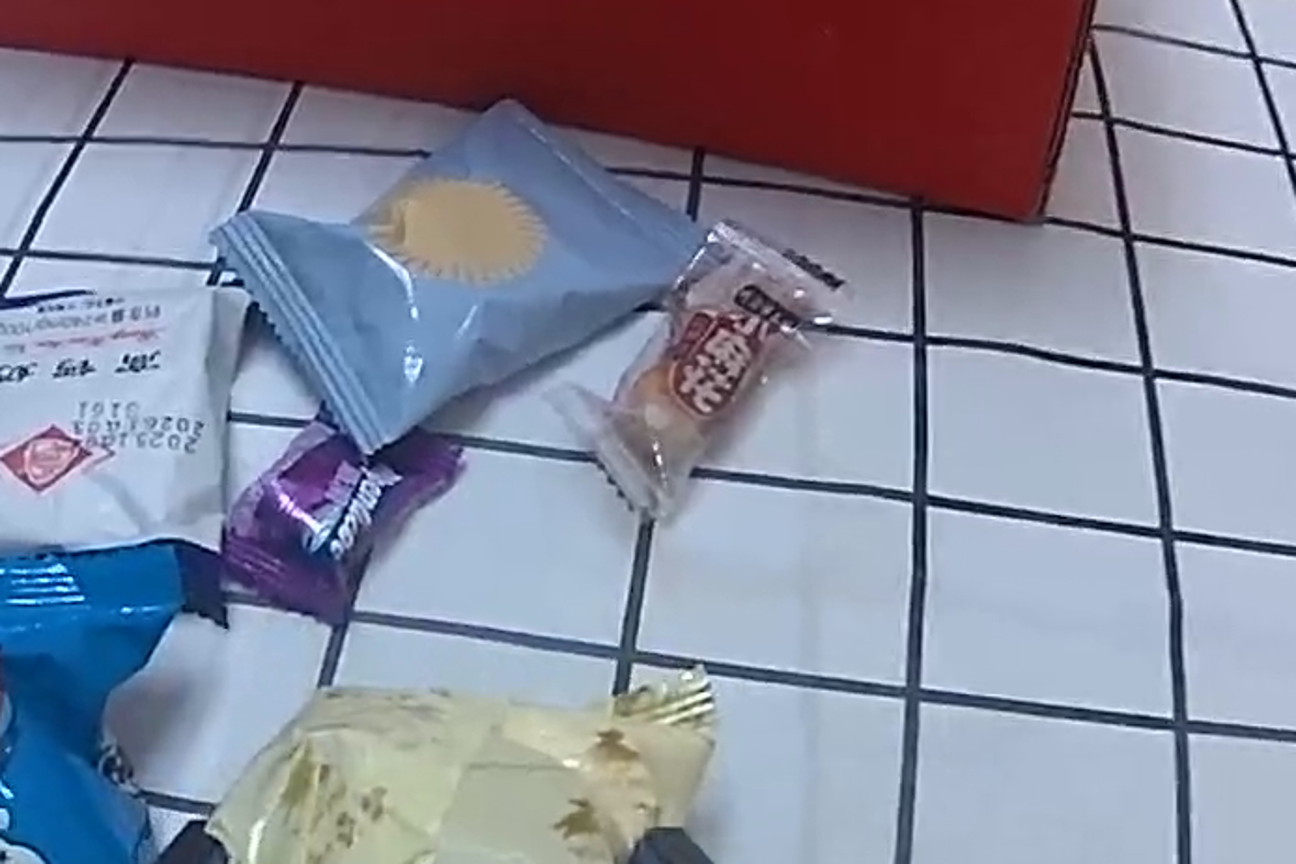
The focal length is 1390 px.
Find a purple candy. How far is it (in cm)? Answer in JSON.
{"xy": [338, 514], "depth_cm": 23.6}
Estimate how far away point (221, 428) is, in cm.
25.0
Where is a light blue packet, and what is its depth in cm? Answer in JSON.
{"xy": [450, 271], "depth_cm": 25.1}
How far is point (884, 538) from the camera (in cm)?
23.5
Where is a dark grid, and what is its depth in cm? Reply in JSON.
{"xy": [1214, 568], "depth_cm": 22.4}
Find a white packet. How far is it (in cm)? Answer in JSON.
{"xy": [77, 426], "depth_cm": 24.2}
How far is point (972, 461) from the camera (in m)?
0.242
